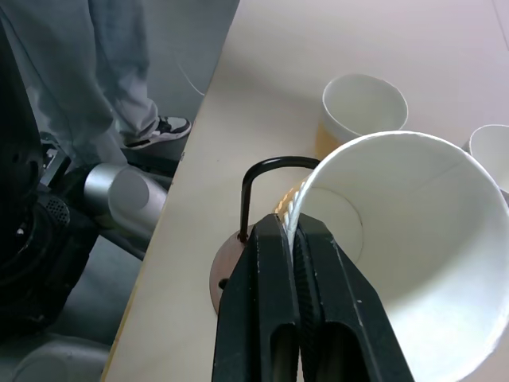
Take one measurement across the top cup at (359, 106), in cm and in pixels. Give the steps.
Actual span ≈ 7.6 cm
Edges: (320, 122), (399, 91)
Span in the image = √((399 − 320)² + (122 − 91)²) = 85 px
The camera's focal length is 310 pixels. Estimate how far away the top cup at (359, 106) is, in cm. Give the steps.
Depth = focal length × actual span ÷ span in the image = 310 × 7.6 ÷ 85 = 27.7 cm
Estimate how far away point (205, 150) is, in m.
0.327
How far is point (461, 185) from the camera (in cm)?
9.4
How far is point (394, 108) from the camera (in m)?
0.277
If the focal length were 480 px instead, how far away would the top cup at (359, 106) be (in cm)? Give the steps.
Depth = focal length × actual span ÷ span in the image = 480 × 7.6 ÷ 85 = 42.9 cm
